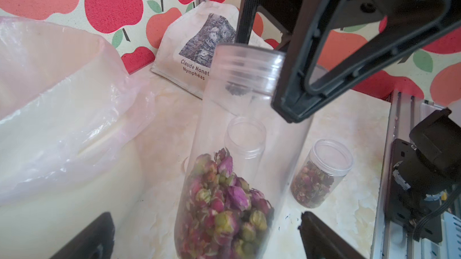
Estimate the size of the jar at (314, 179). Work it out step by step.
Actual span ≈ 12.6 cm
Opposite edges: (297, 201), (342, 144)
Span in the image = √((342 - 297)² + (201 - 144)²) = 73 px
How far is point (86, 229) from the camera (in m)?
0.079
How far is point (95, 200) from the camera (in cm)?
23.2
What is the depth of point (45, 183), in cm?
14.1
